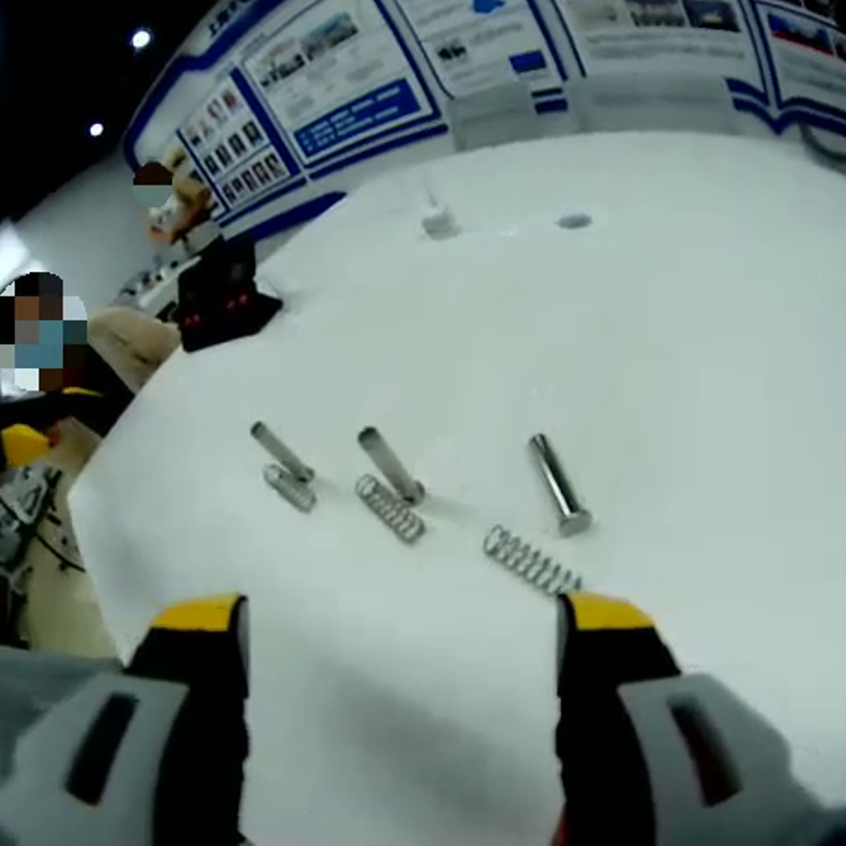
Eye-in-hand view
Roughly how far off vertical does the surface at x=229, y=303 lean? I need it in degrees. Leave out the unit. 36
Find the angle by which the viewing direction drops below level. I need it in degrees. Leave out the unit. 43
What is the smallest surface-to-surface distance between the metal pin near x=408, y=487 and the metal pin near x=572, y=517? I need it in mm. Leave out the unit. 64
